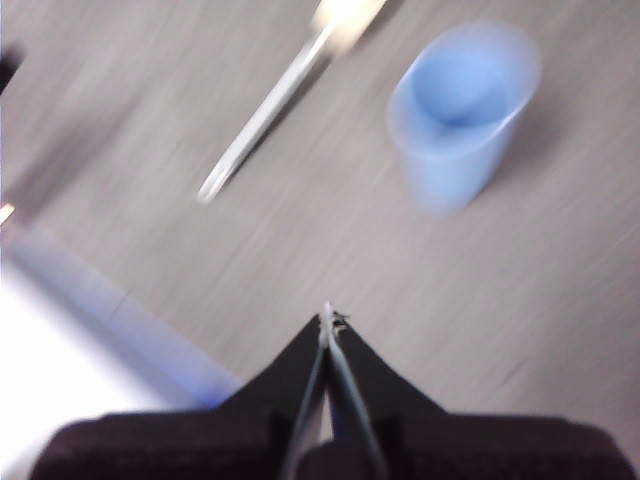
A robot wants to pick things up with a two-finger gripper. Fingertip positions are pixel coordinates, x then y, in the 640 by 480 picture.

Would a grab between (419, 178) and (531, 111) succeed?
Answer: Yes

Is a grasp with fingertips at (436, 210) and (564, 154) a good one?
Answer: No

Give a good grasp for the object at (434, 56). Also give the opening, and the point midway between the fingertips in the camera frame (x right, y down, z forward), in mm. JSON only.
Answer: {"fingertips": [[391, 115], [530, 113]], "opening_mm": 90, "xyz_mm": [88, -84, 307]}

